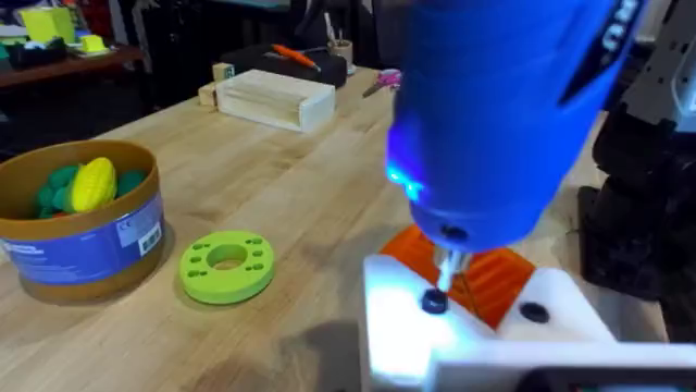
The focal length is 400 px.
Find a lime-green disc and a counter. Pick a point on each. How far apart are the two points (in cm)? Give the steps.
Lime-green disc: at (227, 265), depth ≈ 39.5 cm
Counter: at (317, 173), depth ≈ 56.2 cm
Offset across the image ≈ 12.8 cm
Depth offset = 56.2 - 39.5 = 16.7 cm
Distance = √(offset across the image² + depth offset²) = √(12.8² + 16.7²) = 21.0 cm
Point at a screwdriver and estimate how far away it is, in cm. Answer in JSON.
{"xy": [512, 109], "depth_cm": 9.4}
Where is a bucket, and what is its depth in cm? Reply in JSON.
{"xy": [78, 218], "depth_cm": 29.9}
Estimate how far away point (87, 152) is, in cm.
39.7
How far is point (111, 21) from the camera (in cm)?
312.8
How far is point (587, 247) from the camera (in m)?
0.438
